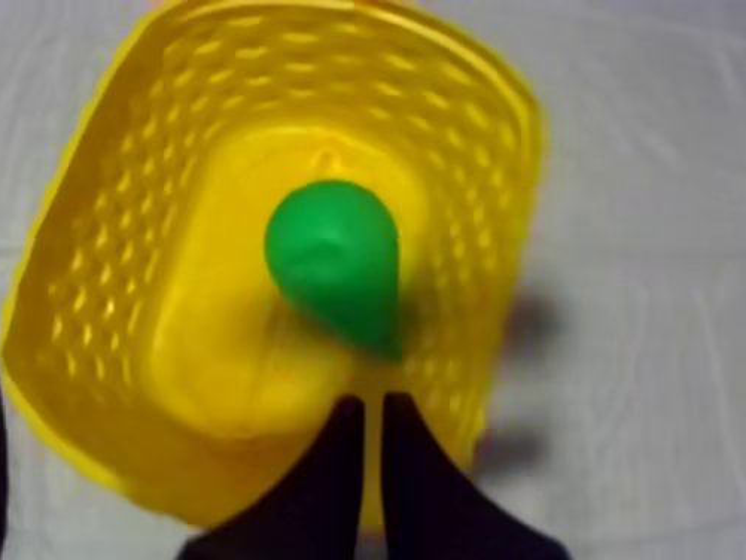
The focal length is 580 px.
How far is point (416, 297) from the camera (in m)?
0.296
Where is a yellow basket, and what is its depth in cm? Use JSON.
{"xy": [101, 298], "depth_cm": 24.2}
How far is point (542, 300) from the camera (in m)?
0.313
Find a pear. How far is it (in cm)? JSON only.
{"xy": [334, 264], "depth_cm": 25.5}
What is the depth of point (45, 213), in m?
0.189
